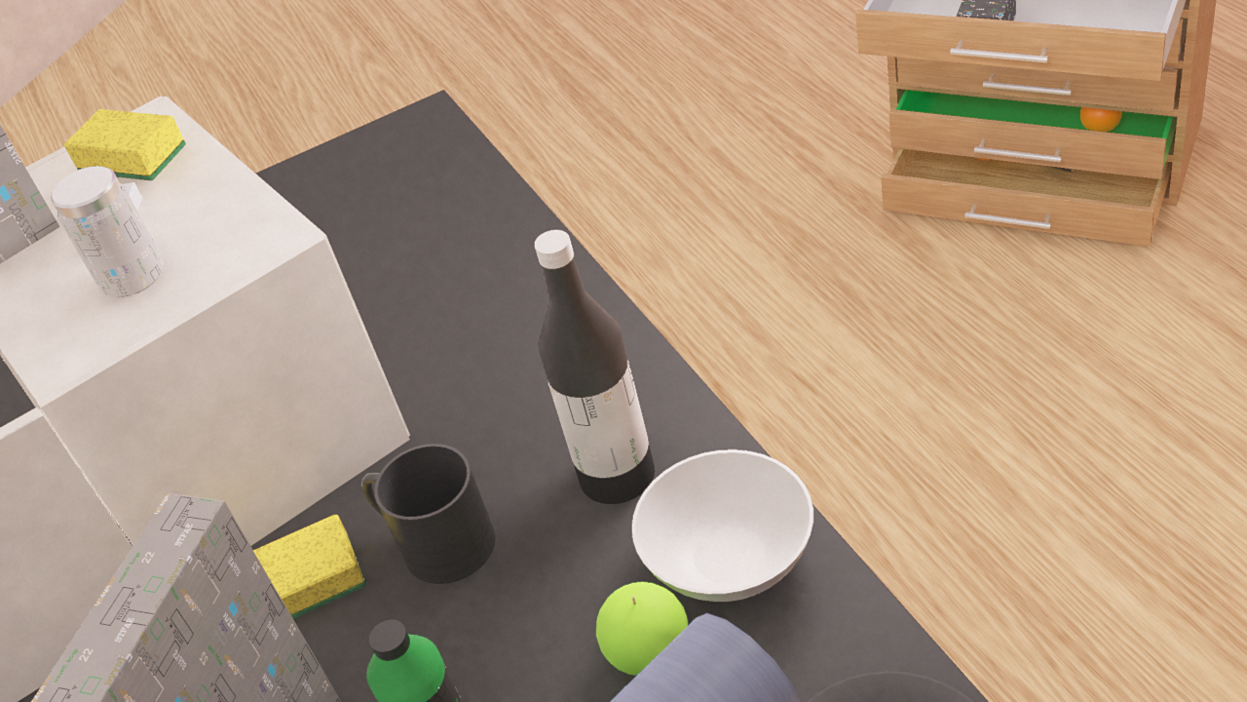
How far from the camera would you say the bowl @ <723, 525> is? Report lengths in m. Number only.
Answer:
1.32
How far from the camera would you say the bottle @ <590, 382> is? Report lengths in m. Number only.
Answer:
1.26
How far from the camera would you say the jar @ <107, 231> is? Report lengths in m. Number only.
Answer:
1.23
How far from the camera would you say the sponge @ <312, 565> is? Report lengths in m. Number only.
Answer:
1.34
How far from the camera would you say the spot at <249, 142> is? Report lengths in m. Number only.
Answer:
3.52
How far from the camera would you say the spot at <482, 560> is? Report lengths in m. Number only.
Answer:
1.34
